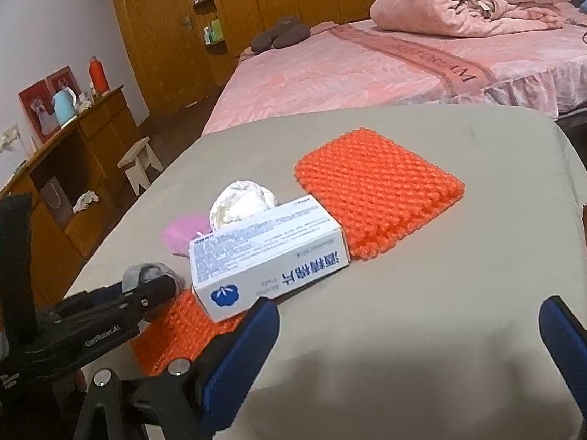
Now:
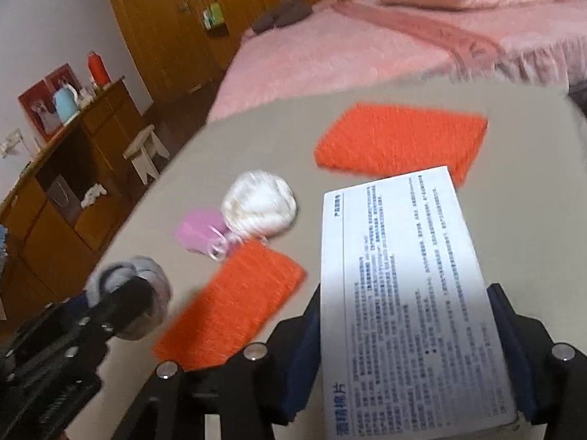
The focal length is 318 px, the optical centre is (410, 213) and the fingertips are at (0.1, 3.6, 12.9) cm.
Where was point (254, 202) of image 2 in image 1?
[241, 209]
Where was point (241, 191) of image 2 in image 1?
[229, 198]
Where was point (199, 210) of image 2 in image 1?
[188, 216]
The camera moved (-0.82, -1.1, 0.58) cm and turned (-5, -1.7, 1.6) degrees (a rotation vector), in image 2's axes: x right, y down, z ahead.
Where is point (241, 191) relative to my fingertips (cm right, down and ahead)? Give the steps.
In image 1: (229, 198)
Lens distortion: too large to triangulate
Depth by eye ≈ 22.5 cm
Right of the camera ≈ -13.2 cm
Down from the camera ≈ -1.7 cm
From the fingertips = (right, down, depth) − fingertips = (-13.2, -1.7, 22.5) − (0.1, 3.6, 12.9) = (-13.3, -5.3, 9.6) cm
Would closing now pinch that exact spot? no
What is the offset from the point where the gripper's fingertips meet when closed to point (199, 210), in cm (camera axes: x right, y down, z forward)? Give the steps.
In image 1: (188, 216)
Lens distortion: too large to triangulate
Depth by eye ≈ 26.2 cm
Right of the camera ≈ -20.6 cm
Down from the camera ≈ -0.3 cm
From the fingertips = (right, down, depth) − fingertips = (-20.6, -0.3, 26.2) − (0.1, 3.6, 12.9) = (-20.7, -3.9, 13.3) cm
Would closing now pinch that exact spot? no
